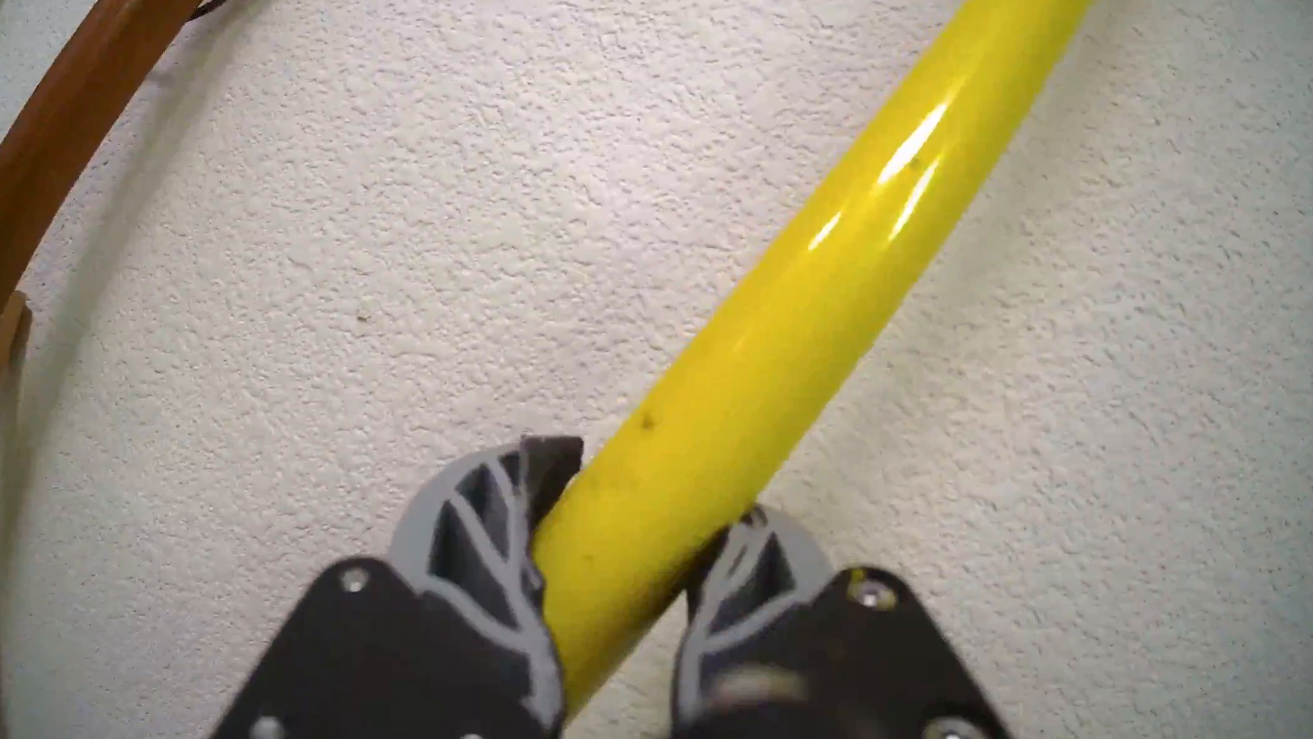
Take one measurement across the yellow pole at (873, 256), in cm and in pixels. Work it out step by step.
True span ~ 2.3 cm
Edges: (806, 203), (911, 285)
Apparent span = sqrt((911 - 806)**2 + (285 - 203)**2) = 133 px
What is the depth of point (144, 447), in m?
0.19
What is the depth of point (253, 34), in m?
0.22
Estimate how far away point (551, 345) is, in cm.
17.3
